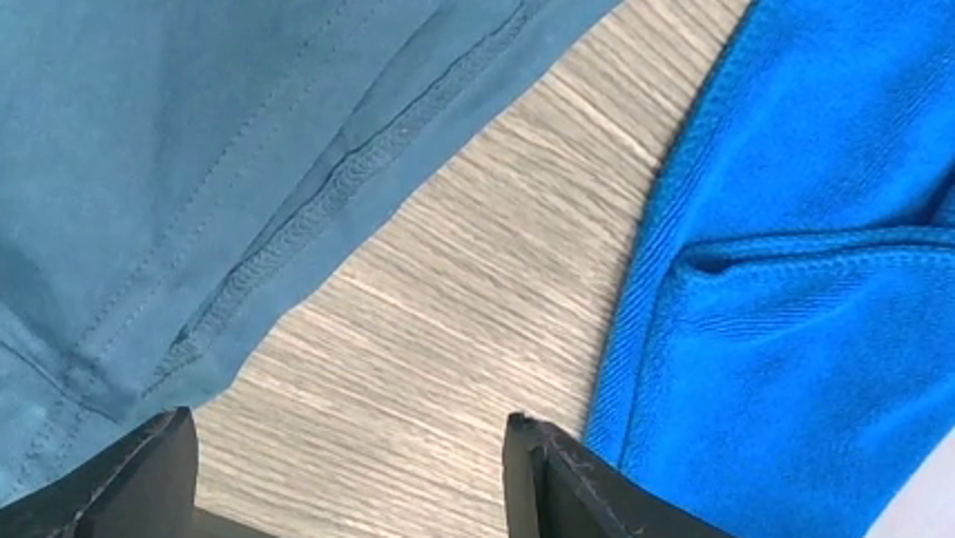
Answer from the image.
Measure the sideways offset of the bright blue terry cloth near (857, 175) from the jaws. (in centimeters)
Answer: Right: 13.6 cm.
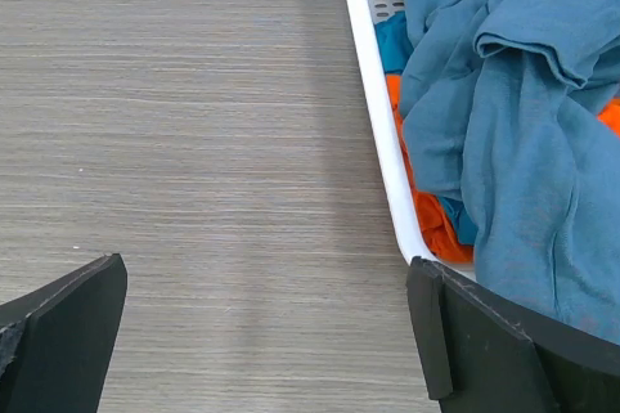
Measure the sideways offset of the teal tee near (531, 97) from the jaws. (in centimeters)
Answer: Right: 13.4 cm.
